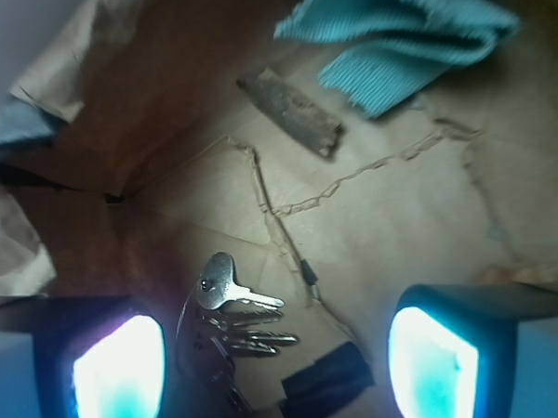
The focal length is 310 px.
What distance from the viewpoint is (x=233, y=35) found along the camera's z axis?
0.164 m

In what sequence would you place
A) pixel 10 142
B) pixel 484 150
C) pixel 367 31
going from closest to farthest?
pixel 10 142 → pixel 367 31 → pixel 484 150

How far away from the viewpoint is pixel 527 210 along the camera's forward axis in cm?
15.1

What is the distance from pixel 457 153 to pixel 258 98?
113 mm

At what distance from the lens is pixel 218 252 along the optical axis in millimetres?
188

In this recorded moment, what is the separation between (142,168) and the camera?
195mm

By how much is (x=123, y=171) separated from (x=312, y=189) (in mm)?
116

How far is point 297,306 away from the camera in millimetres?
172

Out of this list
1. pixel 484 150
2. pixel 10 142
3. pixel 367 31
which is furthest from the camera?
pixel 484 150

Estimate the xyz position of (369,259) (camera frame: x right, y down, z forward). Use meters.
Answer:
(0.049, 0.027, 0.168)

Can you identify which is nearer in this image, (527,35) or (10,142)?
(10,142)

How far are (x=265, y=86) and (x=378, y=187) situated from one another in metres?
0.086

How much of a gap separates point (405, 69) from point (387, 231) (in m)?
0.083

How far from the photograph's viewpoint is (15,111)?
9.6cm

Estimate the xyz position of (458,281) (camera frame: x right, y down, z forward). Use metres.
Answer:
(0.091, 0.037, 0.156)

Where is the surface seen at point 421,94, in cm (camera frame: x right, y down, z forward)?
(7.7, -6.2, 16.6)

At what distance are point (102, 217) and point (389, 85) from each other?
17.4cm

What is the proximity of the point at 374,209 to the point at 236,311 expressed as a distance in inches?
3.86

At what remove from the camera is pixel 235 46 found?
0.169 metres

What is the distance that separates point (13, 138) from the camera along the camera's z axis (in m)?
0.093

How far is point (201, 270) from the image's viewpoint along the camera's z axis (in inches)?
7.42

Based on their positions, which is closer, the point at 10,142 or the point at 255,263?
the point at 10,142

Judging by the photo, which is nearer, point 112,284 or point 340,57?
point 340,57
